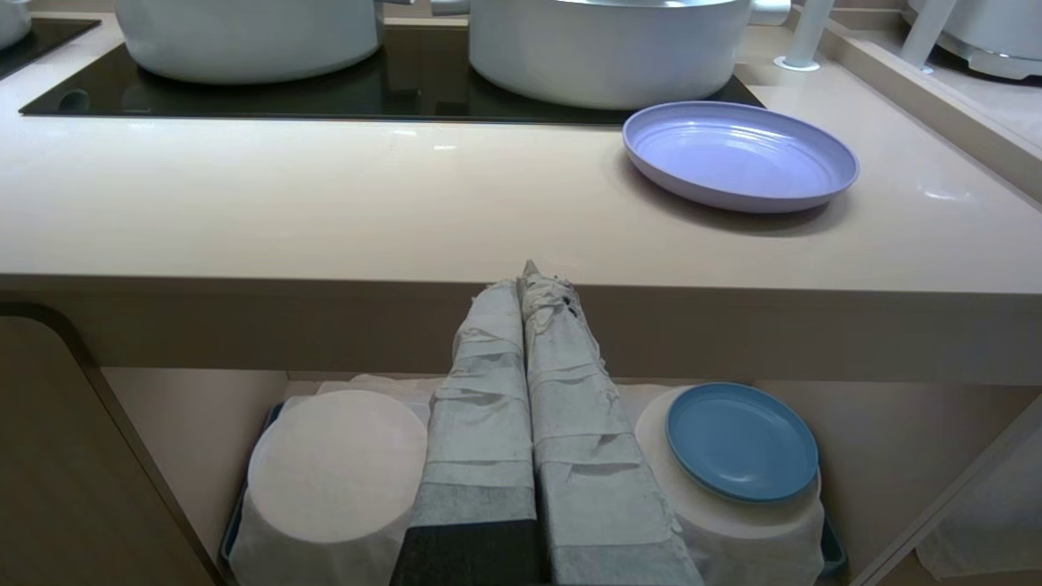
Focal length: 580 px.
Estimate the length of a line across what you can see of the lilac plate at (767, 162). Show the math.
Physical size ≈ 19.0 cm
Edges: (624, 138), (856, 177)
Apparent size = √((856 - 624)² + (177 - 138)²) = 235 px
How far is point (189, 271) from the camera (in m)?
0.39
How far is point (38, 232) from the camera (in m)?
0.42
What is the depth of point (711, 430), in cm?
79.2
